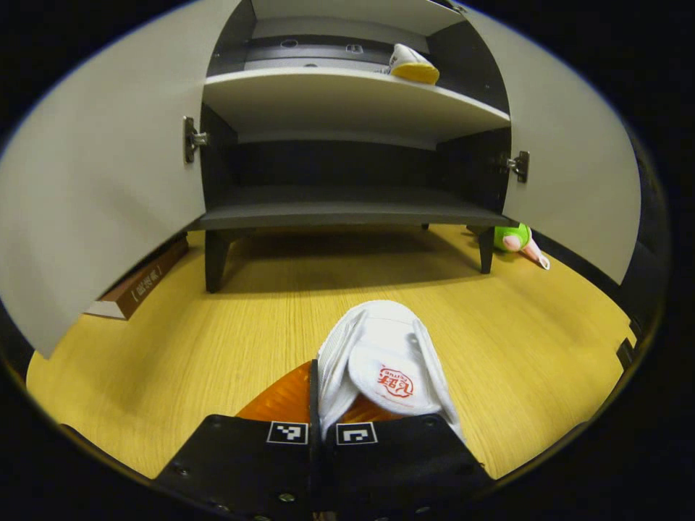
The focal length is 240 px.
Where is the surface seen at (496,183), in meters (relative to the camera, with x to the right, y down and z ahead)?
(0.246, -0.143, 0.304)

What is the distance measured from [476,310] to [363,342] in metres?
0.202

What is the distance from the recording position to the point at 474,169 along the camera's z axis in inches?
13.91

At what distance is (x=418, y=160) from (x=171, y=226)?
49.9cm

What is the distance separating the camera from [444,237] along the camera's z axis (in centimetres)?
49.4

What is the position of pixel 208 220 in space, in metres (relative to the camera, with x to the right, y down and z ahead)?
(-0.152, -0.051, 0.218)

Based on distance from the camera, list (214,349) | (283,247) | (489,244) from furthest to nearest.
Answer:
(283,247) → (489,244) → (214,349)

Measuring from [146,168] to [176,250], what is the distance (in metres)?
0.303

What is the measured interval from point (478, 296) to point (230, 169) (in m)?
0.468

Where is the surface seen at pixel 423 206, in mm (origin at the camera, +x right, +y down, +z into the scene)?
(105, -84, 299)

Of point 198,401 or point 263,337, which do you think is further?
point 263,337

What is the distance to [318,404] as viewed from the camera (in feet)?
0.294

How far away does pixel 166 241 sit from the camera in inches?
6.15

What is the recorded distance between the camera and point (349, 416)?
0.087 metres

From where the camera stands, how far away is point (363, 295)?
298 mm

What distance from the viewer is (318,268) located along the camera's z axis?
35.6 cm

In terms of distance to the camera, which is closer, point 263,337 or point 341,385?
point 341,385

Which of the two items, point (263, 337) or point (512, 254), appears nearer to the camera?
point (263, 337)

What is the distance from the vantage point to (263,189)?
37.3 centimetres

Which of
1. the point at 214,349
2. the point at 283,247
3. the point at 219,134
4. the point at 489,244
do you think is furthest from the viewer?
the point at 283,247

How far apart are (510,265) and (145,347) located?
607 mm

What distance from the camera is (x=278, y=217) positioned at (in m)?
0.236

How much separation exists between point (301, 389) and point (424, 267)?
0.313m
